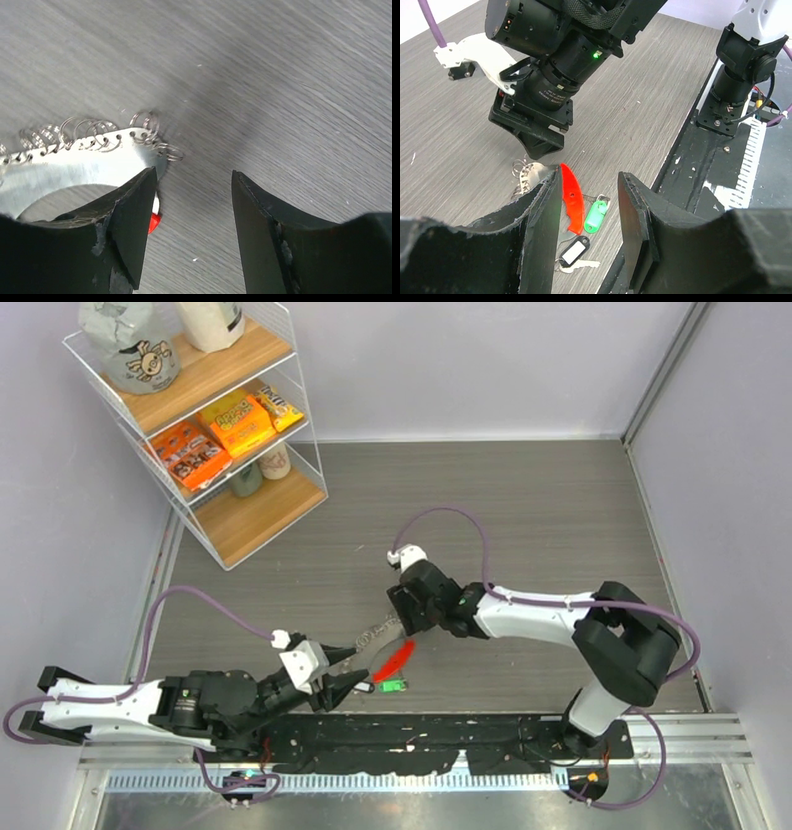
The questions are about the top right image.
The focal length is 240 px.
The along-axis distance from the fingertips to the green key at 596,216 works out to 6 cm.
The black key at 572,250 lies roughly 21 cm from the fingertips.
